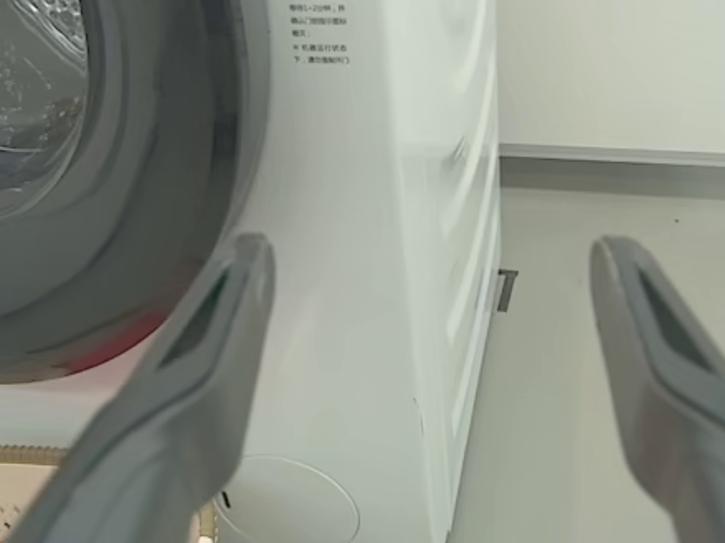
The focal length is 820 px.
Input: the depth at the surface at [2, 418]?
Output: Estimated at 609 mm.
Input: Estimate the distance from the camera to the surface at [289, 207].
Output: It's roughly 457 mm from the lens.
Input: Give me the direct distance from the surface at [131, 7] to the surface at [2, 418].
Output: Somewhere around 365 mm.
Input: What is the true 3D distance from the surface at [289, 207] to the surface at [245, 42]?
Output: Estimated: 105 mm.
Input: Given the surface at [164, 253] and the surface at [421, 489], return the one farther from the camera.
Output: The surface at [421, 489], I'd say.
